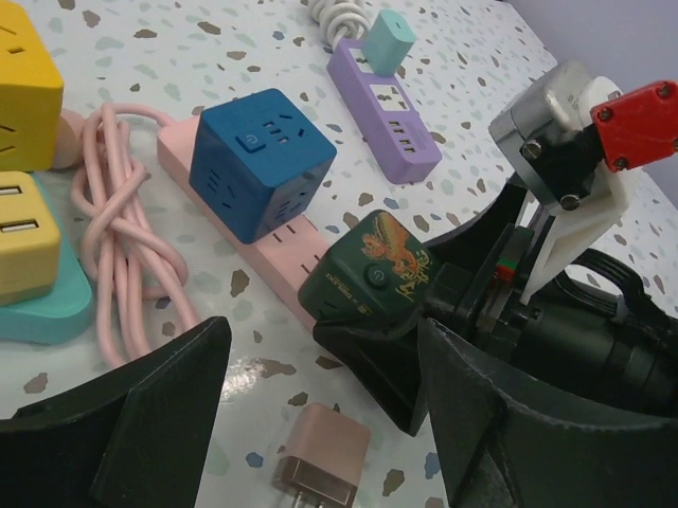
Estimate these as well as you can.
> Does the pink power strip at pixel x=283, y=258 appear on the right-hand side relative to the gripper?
No
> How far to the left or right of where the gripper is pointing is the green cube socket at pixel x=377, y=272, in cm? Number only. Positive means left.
-2.4
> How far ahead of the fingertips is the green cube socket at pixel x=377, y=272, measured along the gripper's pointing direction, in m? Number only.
0.052
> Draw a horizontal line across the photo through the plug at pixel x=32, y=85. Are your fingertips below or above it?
Below
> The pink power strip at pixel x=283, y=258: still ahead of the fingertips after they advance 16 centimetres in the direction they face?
No
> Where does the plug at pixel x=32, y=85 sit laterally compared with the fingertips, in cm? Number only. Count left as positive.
+13.3
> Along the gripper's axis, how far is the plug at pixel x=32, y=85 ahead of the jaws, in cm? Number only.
10.2
